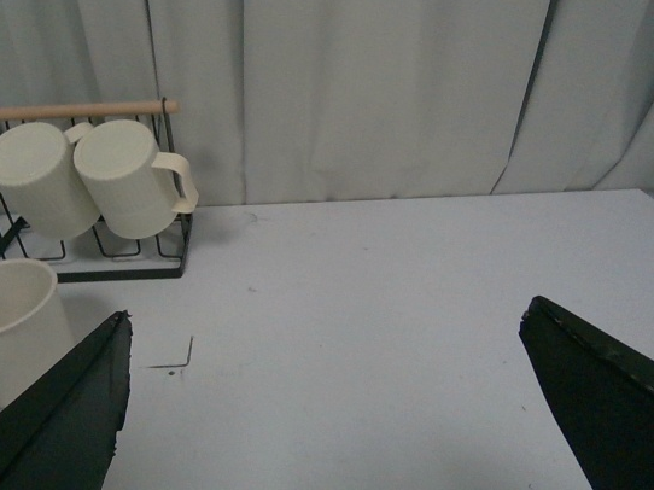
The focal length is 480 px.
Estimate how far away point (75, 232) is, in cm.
48.2
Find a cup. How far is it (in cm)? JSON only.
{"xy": [127, 175], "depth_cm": 41.9}
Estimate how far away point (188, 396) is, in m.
0.391
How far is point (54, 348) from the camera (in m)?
0.378
